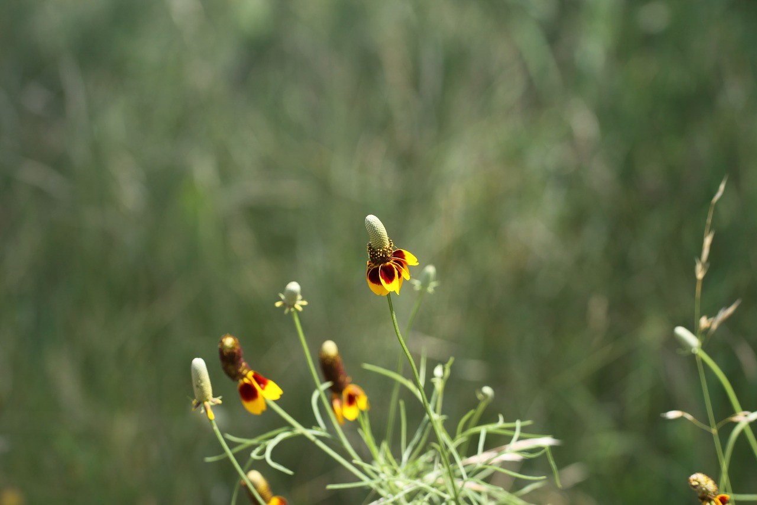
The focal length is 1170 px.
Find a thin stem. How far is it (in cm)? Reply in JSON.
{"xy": [426, 405], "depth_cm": 52.5}
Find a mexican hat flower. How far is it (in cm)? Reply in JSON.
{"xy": [341, 385], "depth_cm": 64.7}
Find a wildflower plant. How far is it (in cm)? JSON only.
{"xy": [414, 443], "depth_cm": 66.6}
